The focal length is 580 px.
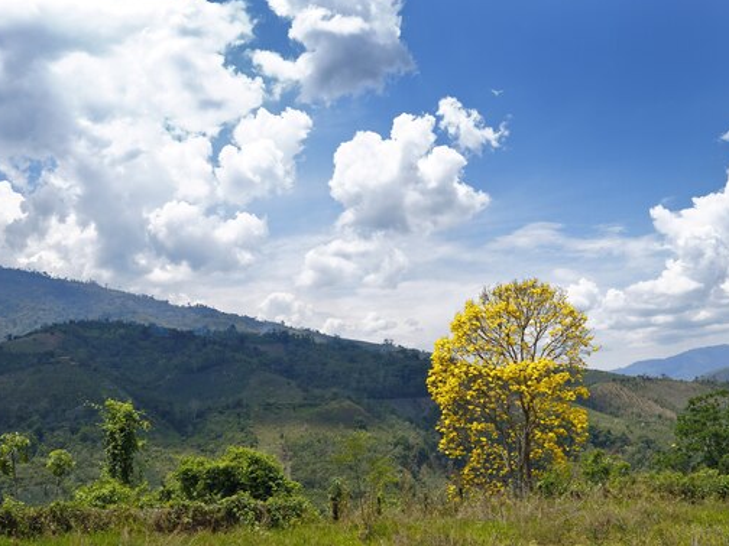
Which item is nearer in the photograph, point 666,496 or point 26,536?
point 26,536

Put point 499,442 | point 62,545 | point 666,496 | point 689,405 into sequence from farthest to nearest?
point 689,405
point 499,442
point 666,496
point 62,545

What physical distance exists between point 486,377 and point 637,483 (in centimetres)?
651

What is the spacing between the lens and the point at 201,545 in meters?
11.3

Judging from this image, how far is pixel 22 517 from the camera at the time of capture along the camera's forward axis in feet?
42.0

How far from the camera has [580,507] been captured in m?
14.1

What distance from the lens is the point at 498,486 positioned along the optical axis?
21848 millimetres

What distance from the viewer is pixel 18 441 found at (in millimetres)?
19120

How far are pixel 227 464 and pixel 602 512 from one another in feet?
106

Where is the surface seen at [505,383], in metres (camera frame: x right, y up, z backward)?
(5.83, -4.61, -24.07)

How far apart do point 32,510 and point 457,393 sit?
52.0 ft

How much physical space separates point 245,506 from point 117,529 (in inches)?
129

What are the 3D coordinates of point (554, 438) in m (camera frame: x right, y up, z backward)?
(8.02, -7.02, -24.54)

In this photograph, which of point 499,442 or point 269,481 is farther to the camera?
point 269,481

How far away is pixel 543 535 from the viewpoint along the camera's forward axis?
11190 mm

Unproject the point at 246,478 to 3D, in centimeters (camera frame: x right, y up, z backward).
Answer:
(-792, -1392, -3924)

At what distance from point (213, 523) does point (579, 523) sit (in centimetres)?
850

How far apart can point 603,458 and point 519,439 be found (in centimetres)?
3588

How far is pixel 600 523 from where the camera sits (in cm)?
1159

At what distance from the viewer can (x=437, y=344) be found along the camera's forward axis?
2530 centimetres

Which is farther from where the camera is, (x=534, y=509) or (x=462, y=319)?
(x=462, y=319)

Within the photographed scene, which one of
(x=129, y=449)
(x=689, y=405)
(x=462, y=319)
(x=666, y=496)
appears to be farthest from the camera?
(x=689, y=405)

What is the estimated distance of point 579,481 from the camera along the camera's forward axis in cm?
2082
